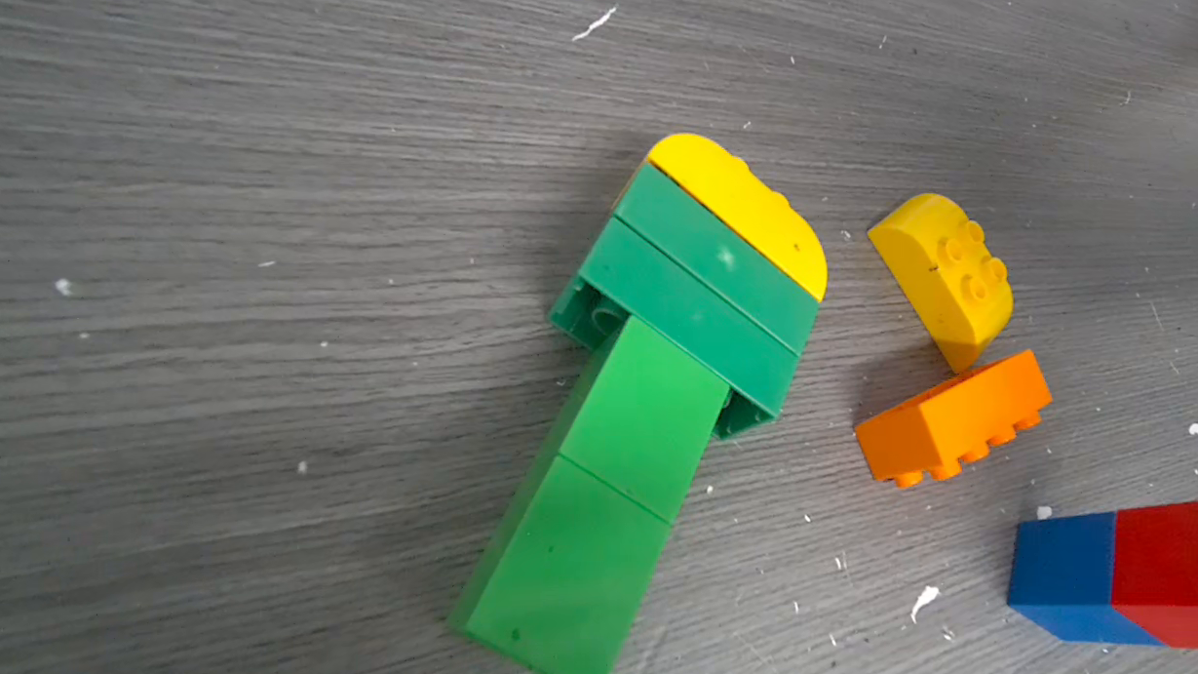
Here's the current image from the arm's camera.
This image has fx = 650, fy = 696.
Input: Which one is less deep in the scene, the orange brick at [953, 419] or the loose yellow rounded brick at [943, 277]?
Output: The orange brick
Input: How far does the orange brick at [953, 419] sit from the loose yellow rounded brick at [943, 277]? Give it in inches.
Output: 2.3 in
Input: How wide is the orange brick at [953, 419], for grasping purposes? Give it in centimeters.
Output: 2.7 cm
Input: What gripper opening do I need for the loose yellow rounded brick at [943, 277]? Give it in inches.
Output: 1.3 in
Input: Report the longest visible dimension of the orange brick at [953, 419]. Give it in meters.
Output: 0.067 m
